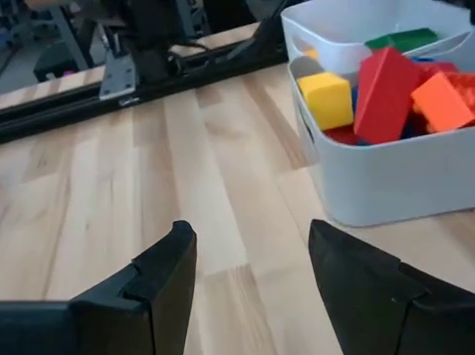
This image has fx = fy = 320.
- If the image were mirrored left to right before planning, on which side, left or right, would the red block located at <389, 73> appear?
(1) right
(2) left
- 2
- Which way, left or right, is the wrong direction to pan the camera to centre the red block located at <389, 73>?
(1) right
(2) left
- 2
